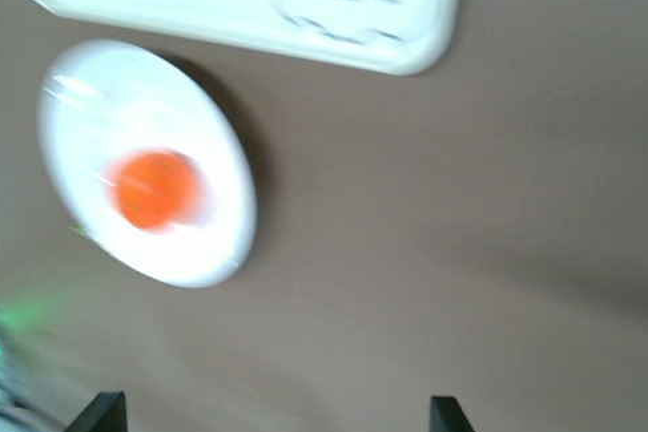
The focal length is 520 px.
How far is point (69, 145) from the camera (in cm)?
49.4
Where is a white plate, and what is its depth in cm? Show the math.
Pixel: (113, 104)
Edge pixels: (70, 49), (223, 278)
Size in pixels = sqrt((223 - 70)^2 + (278 - 49)^2) = 275 px
Real size: about 25.8 cm
Distance = focal length * real size / size in pixels = 520 * 25.8 / 275 = 48.8 cm
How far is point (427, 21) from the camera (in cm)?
32.7
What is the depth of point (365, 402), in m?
0.500
